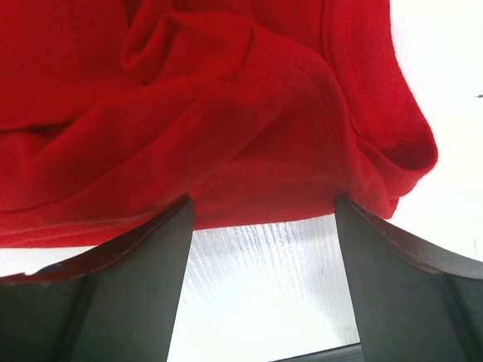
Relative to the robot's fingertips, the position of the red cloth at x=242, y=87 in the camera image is higher.
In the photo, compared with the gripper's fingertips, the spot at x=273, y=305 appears lower.
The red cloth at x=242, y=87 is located 6.6 cm from the end effector's fingertips.
